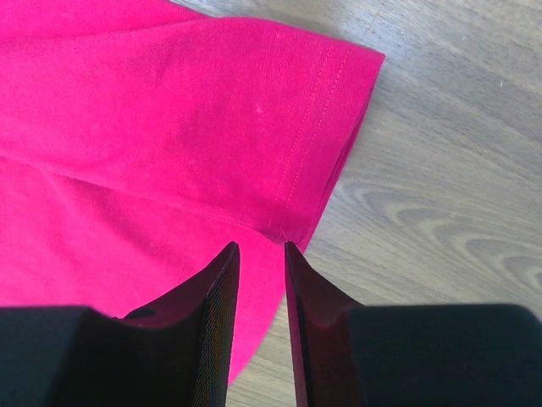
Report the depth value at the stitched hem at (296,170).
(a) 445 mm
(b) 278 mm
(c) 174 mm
c
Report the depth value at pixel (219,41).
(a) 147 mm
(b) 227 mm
a
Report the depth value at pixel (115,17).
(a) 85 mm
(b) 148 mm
b
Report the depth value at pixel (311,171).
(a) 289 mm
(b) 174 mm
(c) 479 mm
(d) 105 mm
b
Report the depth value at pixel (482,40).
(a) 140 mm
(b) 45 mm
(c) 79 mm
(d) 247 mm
a
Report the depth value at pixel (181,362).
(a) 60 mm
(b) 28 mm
a
